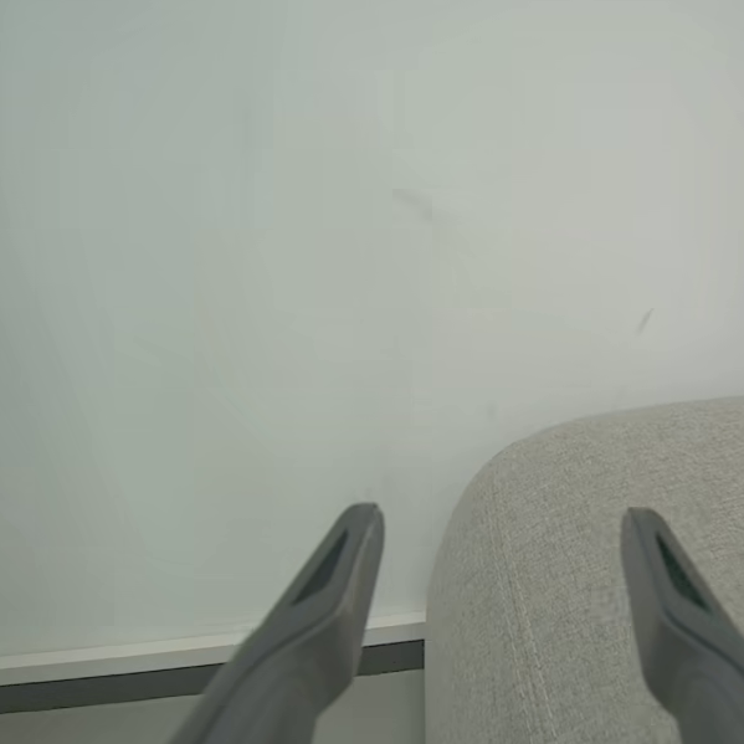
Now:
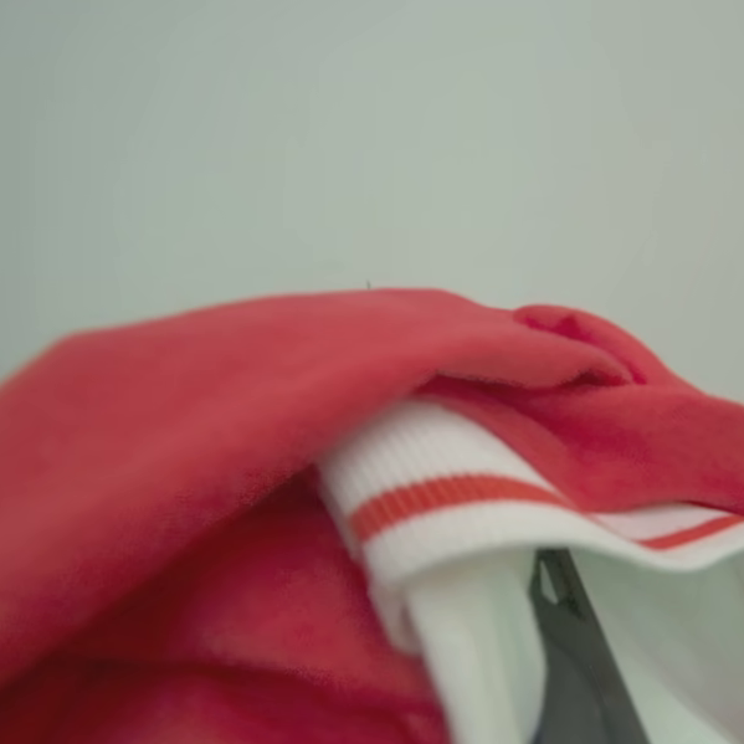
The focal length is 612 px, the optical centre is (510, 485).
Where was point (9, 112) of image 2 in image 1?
out of view
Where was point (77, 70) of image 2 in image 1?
out of view
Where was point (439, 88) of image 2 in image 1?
out of view
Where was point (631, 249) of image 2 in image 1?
out of view
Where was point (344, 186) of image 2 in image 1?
out of view
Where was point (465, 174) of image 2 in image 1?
out of view
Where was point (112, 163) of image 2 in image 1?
out of view
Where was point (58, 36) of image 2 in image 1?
out of view
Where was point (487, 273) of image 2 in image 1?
out of view
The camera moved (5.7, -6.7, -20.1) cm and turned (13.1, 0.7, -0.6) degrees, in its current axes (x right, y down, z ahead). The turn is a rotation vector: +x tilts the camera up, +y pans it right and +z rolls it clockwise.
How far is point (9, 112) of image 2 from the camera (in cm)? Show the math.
Match in image 1: out of view, so can't triangulate
Estimated depth ~ 48.6 cm
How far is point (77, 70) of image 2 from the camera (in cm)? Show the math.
Match in image 1: out of view, so can't triangulate
Estimated depth ~ 48.4 cm
